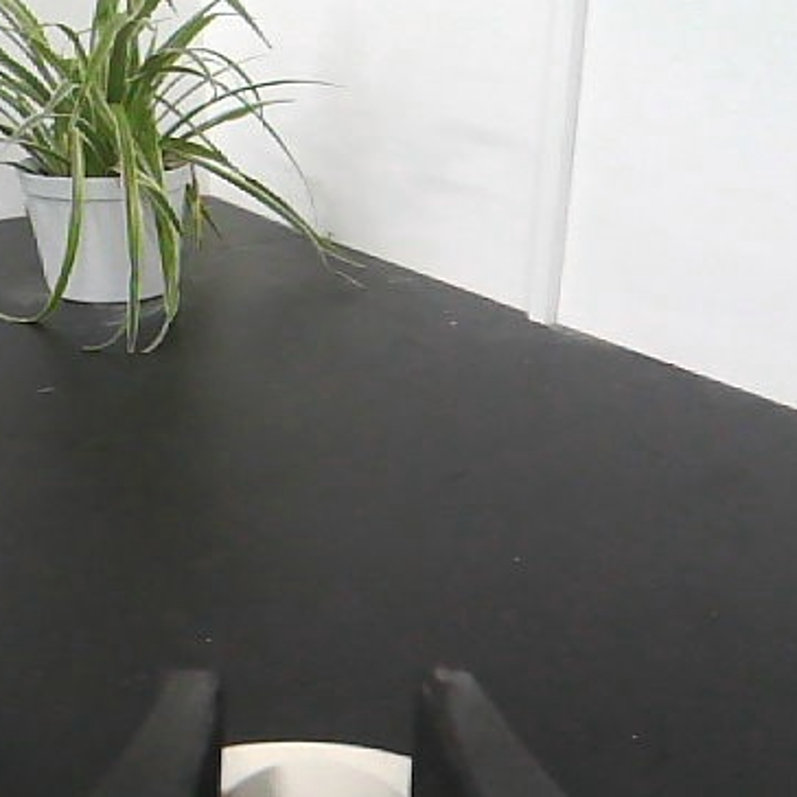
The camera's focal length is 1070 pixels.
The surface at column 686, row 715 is 0.0 centimeters above the table.
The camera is 32.7 centimeters above the table.
